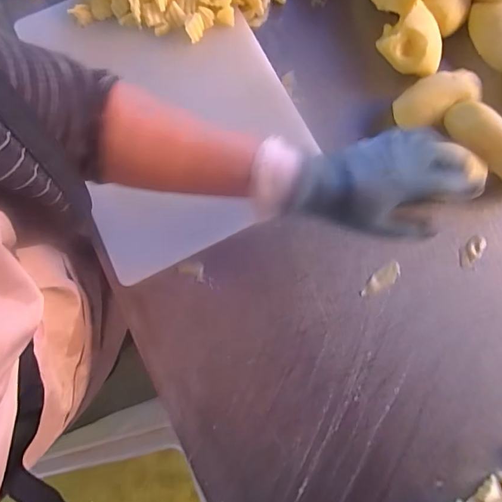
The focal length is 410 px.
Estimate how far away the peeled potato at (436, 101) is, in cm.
45.9
